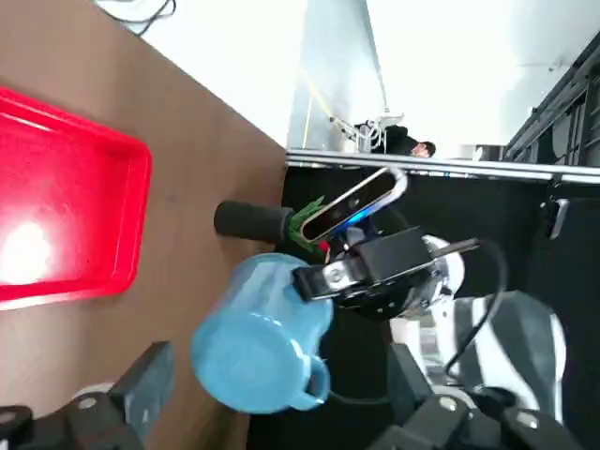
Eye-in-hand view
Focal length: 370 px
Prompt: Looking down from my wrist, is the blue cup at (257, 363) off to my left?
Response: yep

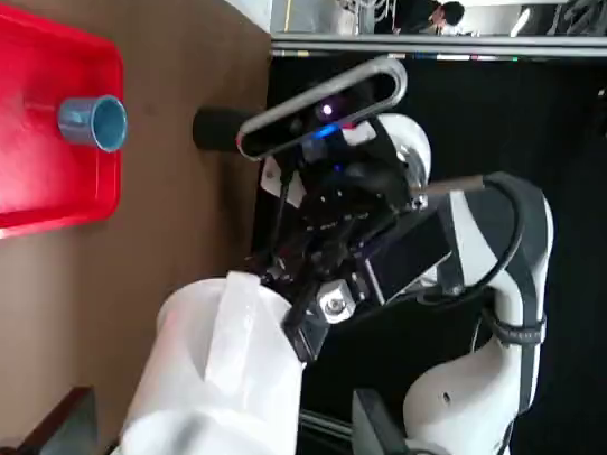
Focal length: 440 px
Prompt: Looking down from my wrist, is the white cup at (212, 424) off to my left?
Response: yep

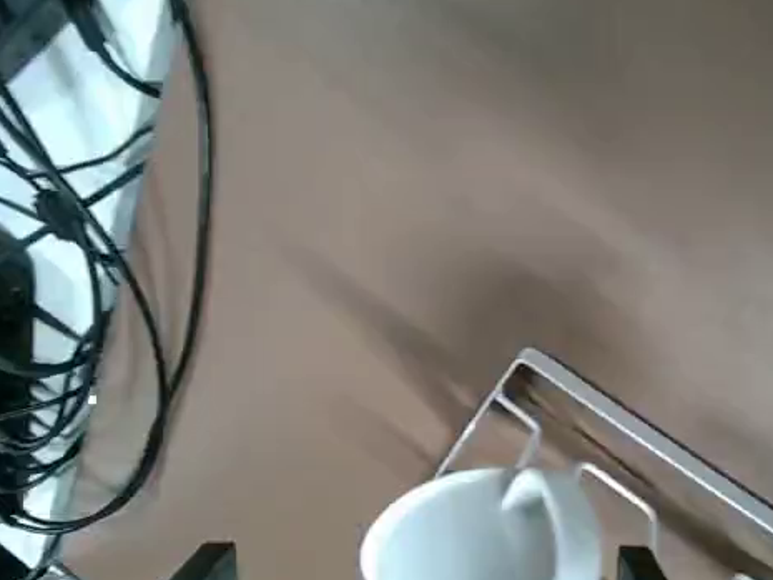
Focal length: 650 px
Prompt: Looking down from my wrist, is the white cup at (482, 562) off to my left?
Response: nope

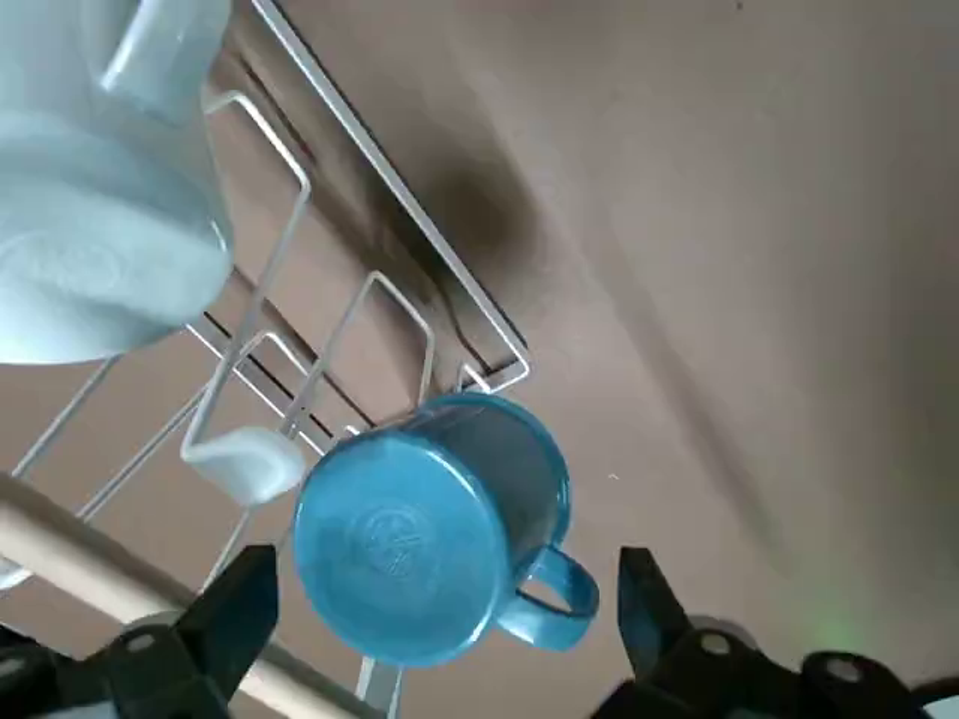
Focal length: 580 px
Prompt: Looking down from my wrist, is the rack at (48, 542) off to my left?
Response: yep

